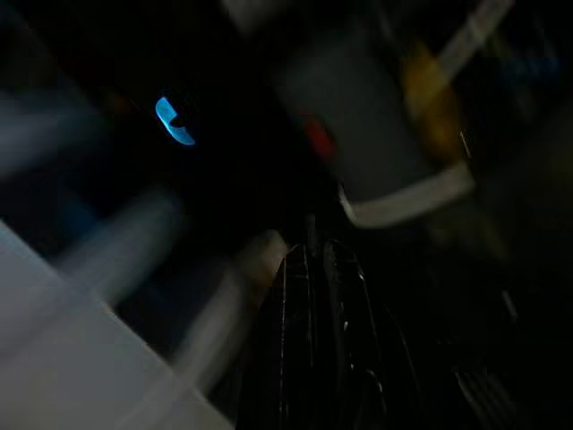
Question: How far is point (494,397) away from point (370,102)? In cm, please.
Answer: Approx. 29.9 cm

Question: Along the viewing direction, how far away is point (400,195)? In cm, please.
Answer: Approx. 43.1 cm

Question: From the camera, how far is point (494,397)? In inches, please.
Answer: Approx. 9.5 in

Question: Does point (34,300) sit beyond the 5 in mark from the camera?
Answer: Yes

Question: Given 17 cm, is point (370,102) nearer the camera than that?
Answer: No

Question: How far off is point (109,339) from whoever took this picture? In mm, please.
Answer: Approx. 253 mm

